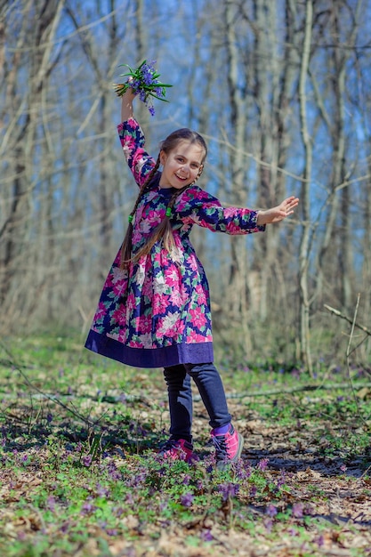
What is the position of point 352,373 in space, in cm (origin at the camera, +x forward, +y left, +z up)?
(609, -167, -95)

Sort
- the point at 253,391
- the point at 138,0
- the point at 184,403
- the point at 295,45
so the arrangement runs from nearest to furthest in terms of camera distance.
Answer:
the point at 184,403
the point at 253,391
the point at 295,45
the point at 138,0

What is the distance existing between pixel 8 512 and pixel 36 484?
40 centimetres

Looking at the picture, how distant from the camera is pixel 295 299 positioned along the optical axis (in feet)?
22.4

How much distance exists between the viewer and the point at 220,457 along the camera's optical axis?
3170mm

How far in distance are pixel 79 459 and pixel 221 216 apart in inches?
56.0

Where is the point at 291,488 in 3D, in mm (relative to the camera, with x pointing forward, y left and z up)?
(2922, -508, -1010)

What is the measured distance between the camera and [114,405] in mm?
4785

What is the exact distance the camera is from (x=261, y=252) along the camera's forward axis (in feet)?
24.8

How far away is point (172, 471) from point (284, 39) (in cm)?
941

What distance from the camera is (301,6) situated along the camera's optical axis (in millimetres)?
8750

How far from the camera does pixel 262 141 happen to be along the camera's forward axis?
8.22 meters

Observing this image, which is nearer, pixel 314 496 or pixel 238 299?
pixel 314 496

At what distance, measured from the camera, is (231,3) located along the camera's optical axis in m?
8.38

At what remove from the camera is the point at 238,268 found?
7391 millimetres

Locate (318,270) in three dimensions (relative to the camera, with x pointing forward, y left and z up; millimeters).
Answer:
(6727, -1475, 93)

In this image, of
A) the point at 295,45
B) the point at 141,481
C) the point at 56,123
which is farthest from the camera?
the point at 56,123

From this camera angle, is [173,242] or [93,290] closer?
[173,242]

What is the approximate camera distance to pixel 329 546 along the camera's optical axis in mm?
2268

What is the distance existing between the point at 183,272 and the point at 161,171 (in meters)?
0.67

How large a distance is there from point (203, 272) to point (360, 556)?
1636mm

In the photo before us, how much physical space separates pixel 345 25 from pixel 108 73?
3477 mm

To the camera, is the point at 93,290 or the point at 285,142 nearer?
the point at 285,142
